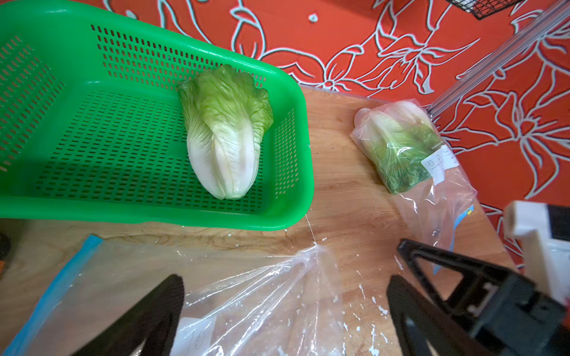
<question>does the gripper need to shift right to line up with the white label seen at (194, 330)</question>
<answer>no</answer>
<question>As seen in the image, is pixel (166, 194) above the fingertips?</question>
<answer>yes</answer>
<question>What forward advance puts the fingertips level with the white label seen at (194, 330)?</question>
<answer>around 6.8 centimetres</answer>
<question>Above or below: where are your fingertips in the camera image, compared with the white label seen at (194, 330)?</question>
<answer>above</answer>
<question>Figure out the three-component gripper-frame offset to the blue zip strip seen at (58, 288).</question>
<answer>24.3 centimetres to the left / 11.0 centimetres down / 7.4 centimetres forward</answer>
